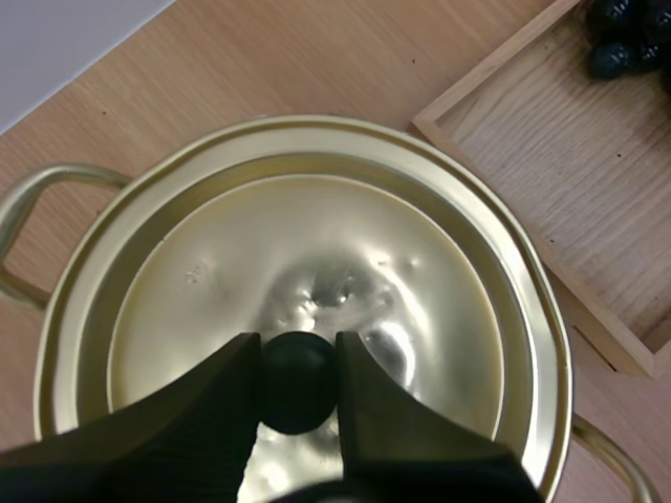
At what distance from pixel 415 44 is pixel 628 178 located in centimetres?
13.3

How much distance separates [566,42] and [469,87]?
0.226 ft

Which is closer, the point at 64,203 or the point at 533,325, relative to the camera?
the point at 533,325

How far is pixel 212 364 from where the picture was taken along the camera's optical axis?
0.334 feet

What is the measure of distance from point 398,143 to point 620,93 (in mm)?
154

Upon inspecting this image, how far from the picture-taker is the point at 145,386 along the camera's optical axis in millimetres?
137

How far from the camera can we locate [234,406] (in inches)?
3.93

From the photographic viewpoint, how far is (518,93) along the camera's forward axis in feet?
0.697

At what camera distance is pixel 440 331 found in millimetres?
137

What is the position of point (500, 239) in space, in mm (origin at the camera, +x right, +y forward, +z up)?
(53, 136, 3)

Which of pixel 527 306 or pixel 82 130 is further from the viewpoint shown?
pixel 82 130

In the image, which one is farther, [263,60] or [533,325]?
[263,60]

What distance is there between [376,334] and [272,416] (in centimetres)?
4.2

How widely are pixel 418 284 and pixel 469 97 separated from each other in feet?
0.392

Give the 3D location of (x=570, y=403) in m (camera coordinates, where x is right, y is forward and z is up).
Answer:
(0.072, 0.128, -0.049)

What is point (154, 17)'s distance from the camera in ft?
0.749

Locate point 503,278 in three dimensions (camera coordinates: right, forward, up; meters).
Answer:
(0.054, 0.136, -0.010)

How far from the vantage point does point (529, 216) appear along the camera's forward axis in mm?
204

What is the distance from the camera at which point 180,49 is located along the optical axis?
8.90 inches

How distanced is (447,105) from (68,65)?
204 mm

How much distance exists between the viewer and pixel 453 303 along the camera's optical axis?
13.7cm
